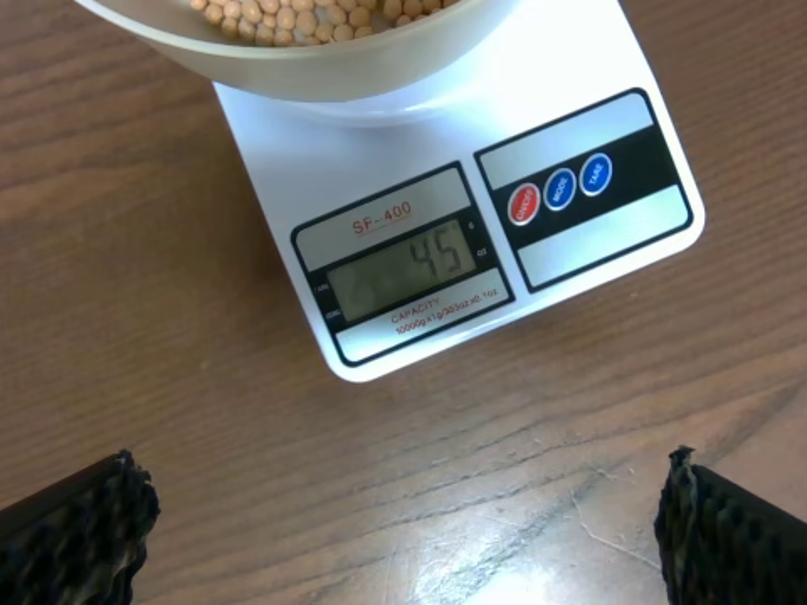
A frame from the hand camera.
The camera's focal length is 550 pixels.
Input: What about the bowl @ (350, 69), within 50 millimetres of the jaw tips?
Options: No | Yes
Output: No
Input: to get to the scale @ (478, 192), which way does the gripper go and how far on each axis
Options: right by 25 millimetres; down by 21 millimetres; forward by 125 millimetres | right by 25 millimetres; up by 21 millimetres; forward by 125 millimetres | left by 25 millimetres; down by 21 millimetres; forward by 125 millimetres | left by 25 millimetres; up by 21 millimetres; forward by 125 millimetres
Output: right by 25 millimetres; up by 21 millimetres; forward by 125 millimetres
